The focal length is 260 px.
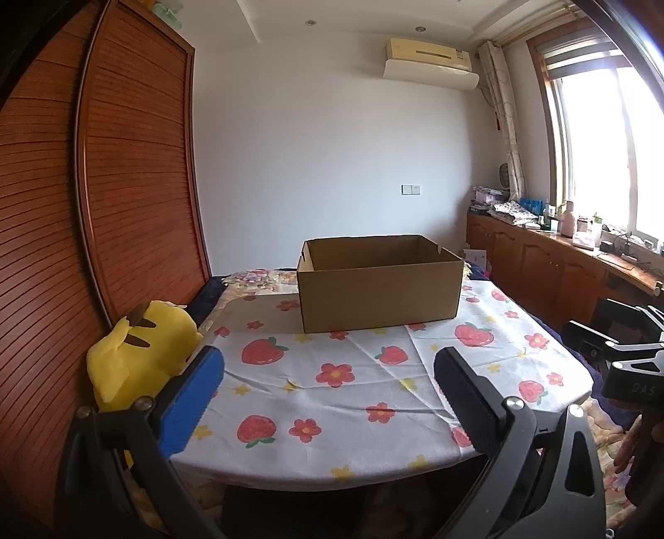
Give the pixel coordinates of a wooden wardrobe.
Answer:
(82, 207)

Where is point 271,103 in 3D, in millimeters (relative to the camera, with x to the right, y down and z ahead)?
(-485, -1419, 1725)

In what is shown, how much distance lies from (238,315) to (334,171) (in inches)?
68.04

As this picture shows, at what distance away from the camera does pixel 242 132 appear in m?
1.809

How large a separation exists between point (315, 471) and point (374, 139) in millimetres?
2154

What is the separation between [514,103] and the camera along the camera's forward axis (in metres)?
1.332

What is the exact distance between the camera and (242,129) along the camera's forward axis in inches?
70.75

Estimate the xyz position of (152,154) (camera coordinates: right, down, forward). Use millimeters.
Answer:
(-675, -457, 719)

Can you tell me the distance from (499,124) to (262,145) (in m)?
2.179

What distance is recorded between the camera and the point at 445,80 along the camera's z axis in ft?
5.046

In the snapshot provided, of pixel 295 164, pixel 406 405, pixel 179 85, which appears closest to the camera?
pixel 406 405

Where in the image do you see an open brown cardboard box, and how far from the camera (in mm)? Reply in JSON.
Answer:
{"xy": [380, 286], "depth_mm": 423}

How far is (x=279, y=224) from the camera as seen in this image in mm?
2113

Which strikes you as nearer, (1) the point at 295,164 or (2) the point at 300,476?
(2) the point at 300,476

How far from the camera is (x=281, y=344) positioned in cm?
42.6

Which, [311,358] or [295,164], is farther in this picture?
[295,164]

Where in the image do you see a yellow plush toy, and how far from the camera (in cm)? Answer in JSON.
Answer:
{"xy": [140, 351], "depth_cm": 48.0}

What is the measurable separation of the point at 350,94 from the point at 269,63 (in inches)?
30.38

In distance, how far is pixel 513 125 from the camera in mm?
1412

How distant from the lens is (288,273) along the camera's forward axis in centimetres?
144.1

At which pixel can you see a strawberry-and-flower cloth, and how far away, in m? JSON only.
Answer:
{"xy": [332, 398], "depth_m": 0.303}
